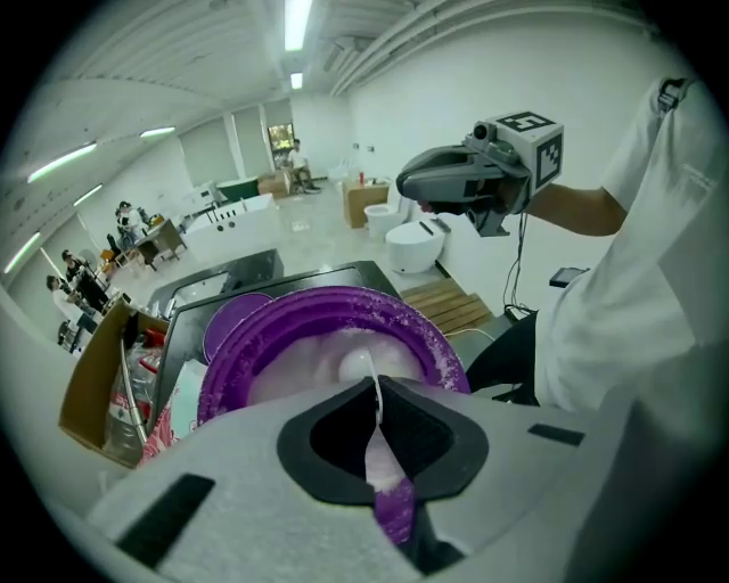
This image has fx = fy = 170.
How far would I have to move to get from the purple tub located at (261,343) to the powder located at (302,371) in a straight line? Roughly 0.045 m.
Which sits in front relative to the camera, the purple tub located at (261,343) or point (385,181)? The purple tub located at (261,343).
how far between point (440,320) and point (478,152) Roughly 1.345 m.
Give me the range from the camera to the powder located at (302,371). Roughly 0.143 m.
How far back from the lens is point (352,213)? Roughly 2.493 m.
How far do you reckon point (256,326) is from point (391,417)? Roughly 0.116 m.
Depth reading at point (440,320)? Roughly 1.349 m.
